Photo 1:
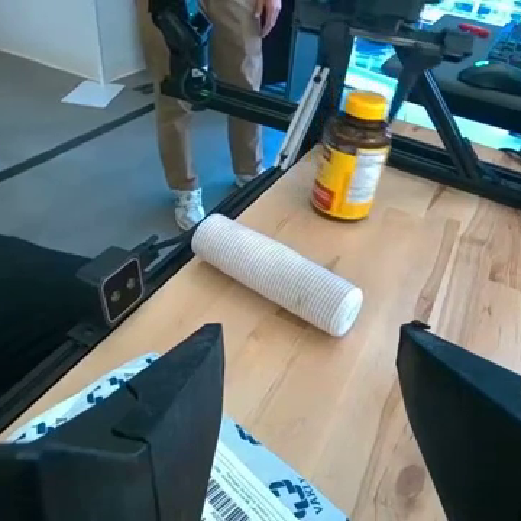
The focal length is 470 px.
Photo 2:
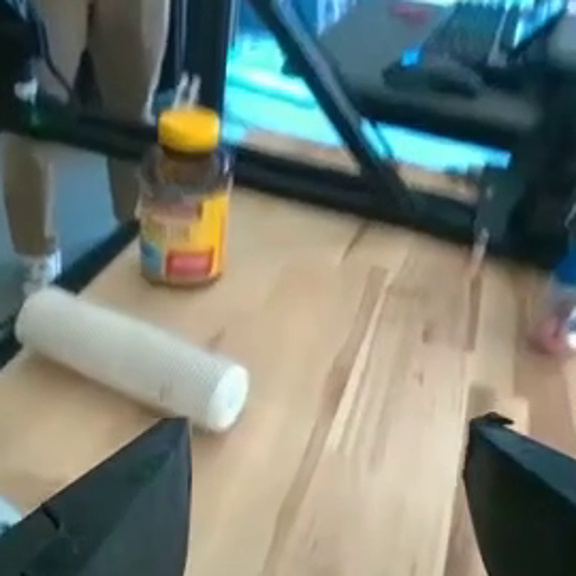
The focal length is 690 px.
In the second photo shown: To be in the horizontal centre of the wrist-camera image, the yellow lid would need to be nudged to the right.
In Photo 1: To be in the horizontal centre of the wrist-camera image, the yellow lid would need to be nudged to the left.
